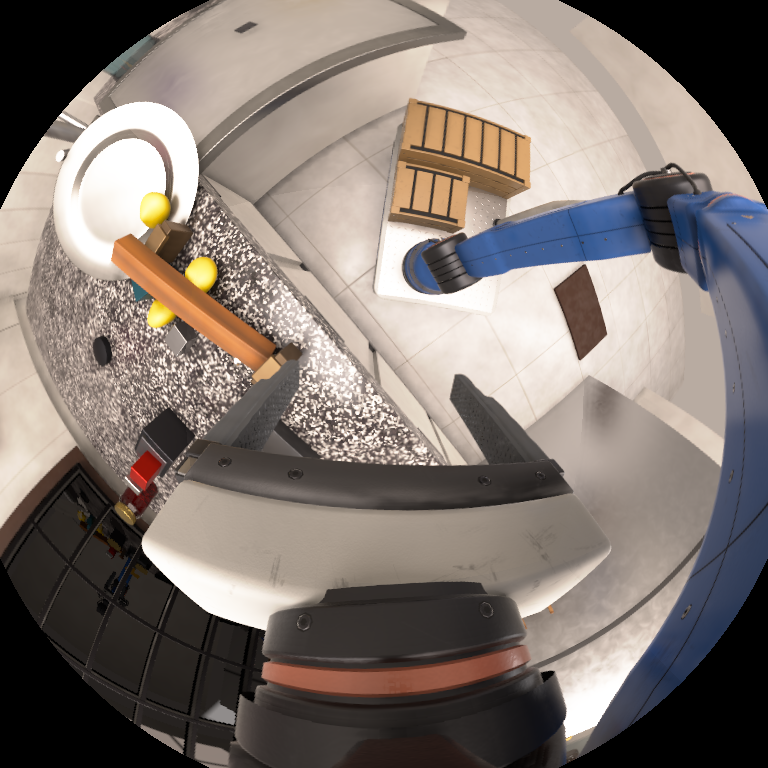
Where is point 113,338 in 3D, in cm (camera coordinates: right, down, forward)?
(-57.5, -9.7, 31.2)

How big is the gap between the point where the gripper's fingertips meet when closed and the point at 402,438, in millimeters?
250

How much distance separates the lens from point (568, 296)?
4.031 ft

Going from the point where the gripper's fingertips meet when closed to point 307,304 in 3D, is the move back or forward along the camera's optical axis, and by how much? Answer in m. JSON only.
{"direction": "forward", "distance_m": 0.157}

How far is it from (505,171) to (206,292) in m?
1.00

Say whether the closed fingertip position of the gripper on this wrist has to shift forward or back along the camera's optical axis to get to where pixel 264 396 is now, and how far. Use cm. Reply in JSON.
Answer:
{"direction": "back", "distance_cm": 7.4}

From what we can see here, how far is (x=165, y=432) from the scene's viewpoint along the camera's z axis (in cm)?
34.4

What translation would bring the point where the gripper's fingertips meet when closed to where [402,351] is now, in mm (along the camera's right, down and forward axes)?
(104, -169, 1130)

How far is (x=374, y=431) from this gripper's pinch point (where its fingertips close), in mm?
233

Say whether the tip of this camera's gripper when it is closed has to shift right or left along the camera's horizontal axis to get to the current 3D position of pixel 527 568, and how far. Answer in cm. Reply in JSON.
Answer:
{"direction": "right", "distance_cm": 3.9}

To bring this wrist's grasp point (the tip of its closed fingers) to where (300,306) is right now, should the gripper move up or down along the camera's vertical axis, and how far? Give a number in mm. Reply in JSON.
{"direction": "up", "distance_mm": 108}

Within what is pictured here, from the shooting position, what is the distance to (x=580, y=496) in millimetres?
977

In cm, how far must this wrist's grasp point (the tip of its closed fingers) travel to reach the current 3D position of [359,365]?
20.4

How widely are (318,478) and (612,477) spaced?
155.8 cm

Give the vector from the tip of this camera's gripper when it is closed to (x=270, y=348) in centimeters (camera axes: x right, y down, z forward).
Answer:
(-15.6, -4.8, 12.7)

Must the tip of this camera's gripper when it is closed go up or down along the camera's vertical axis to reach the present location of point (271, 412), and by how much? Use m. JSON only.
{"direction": "down", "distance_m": 0.020}

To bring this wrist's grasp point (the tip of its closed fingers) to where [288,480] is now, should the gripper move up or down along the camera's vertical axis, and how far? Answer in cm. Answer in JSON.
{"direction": "down", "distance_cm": 3.0}

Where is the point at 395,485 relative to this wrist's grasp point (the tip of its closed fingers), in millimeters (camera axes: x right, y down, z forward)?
(9, 32, -139)

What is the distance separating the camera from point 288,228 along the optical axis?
104.6 centimetres

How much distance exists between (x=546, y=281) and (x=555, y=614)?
5.777ft
